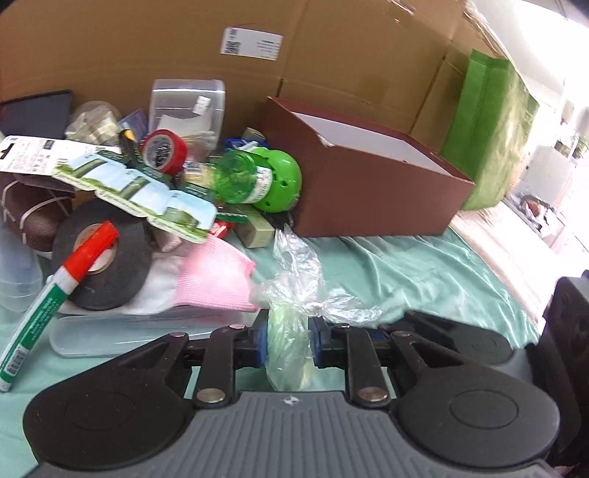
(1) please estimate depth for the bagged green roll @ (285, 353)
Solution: approx. 12.8 centimeters
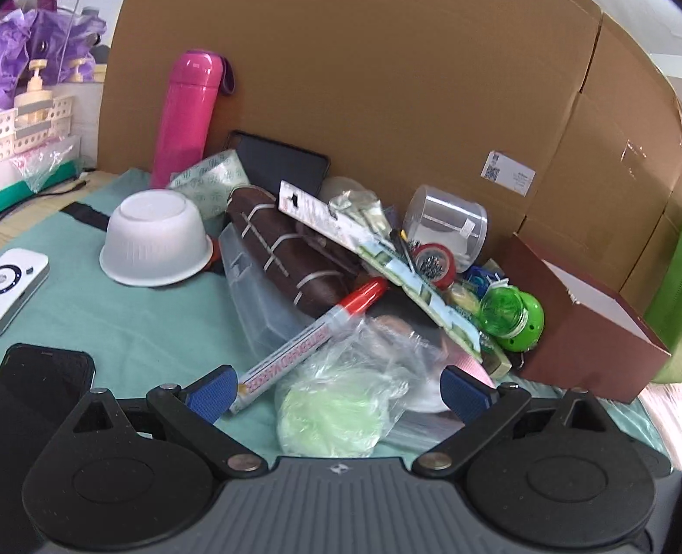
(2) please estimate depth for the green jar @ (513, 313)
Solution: approx. 25.7 centimeters
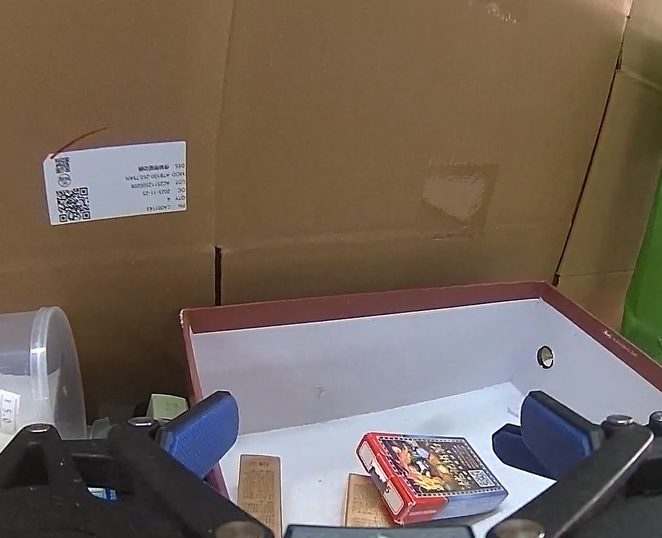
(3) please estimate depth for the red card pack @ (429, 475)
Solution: approx. 25.1 centimeters
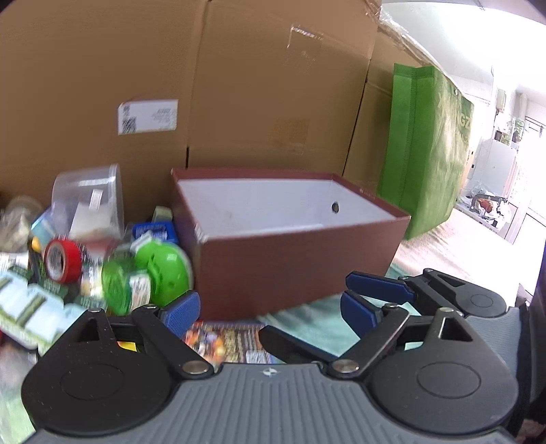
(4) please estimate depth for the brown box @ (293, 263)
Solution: approx. 23.3 centimeters
